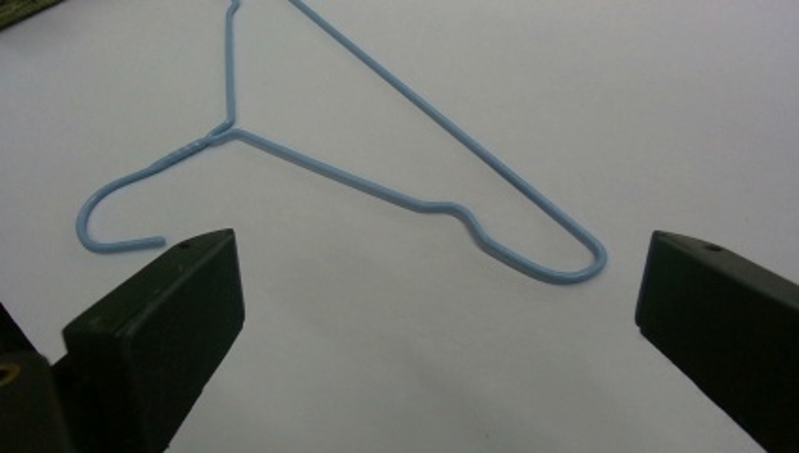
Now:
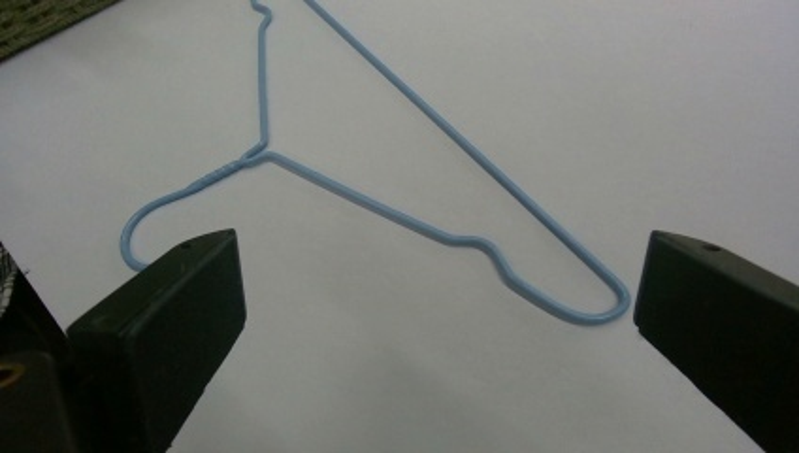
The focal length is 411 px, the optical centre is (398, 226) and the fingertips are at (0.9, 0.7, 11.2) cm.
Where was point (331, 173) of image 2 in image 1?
[300, 148]
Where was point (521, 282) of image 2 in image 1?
[496, 245]
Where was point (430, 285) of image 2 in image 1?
[402, 252]
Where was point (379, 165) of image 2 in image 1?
[350, 138]
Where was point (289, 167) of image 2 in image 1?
[257, 144]
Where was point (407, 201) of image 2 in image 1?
[379, 171]
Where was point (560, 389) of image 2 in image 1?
[538, 349]
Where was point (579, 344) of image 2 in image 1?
[556, 303]
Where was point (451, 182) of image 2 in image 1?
[423, 152]
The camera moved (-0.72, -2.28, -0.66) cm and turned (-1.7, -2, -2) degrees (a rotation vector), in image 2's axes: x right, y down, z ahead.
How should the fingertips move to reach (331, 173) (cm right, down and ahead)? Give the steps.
In image 1: (300, 148)
Lens distortion: small
Corrected for the turn = (300, 148) rotated by (1.7, 2, 2) degrees = (317, 133)
Disparity in y = 133 - 173 = -40 px
Pixels from centre = 133 - 226 = -93 px
Depth = (focal length * move down - pixels from centre * move ahead) / disparity = (411 * (-2.28) - (-93) * (-0.66)) / (-40) = (-937.08 - 61.38) / (-40) = -998.46 / (-40) = 25.0 cm
Right of the camera = (x - centre x) * depth / focal length = (331 - 398) * 25.0 / 411 = -4.1 cm
Down from the camera = (y - centre y) * depth / focal length = (173 - 226) * 25.0 / 411 = -3.2 cm
Offset = (right, down, depth) - fingertips = (-4.1, -3.2, 25.0) - (0.9, 0.7, 11.2) = (-5.0, -3.9, 13.8) cm
Between the fingers? no
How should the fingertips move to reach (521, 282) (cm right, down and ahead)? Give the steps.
In image 1: (496, 245)
Lens distortion: small
Corrected for the turn = (496, 245) rotated by (1.7, 2, 2) degrees = (511, 237)
Disparity in y = 237 - 282 = -45 px
Pixels from centre = 237 - 226 = 11 px
Depth = (focal length * move down - pixels from centre * move ahead) / disparity = (411 * (-2.28) - 11 * (-0.66)) / (-45) = (-937.08 - (-7.26)) / (-45) = -929.82 / (-45) = 20.7 cm
Right of the camera = (x - centre x) * depth / focal length = (521 - 398) * 20.7 / 411 = 6.2 cm
Down from the camera = (y - centre y) * depth / focal length = (282 - 226) * 20.7 / 411 = 2.8 cm
Offset = (right, down, depth) - fingertips = (6.2, 2.8, 20.7) - (0.9, 0.7, 11.2) = (5.3, 2.1, 9.5) cm
Between the fingers? no
